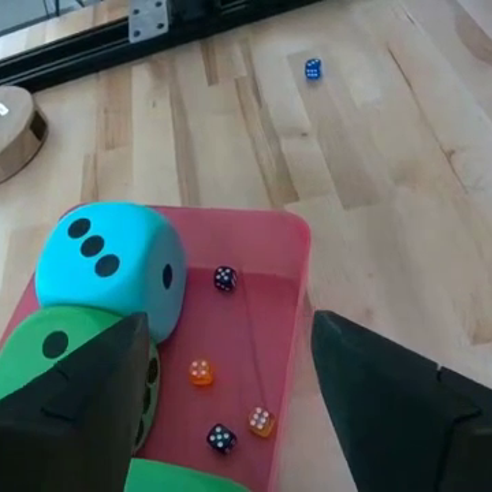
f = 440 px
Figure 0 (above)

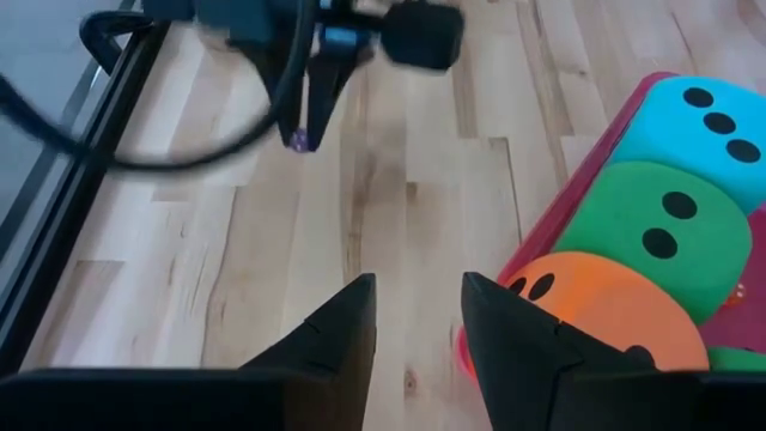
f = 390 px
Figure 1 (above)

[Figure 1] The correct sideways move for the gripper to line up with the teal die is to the right.
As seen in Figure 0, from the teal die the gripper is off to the right.
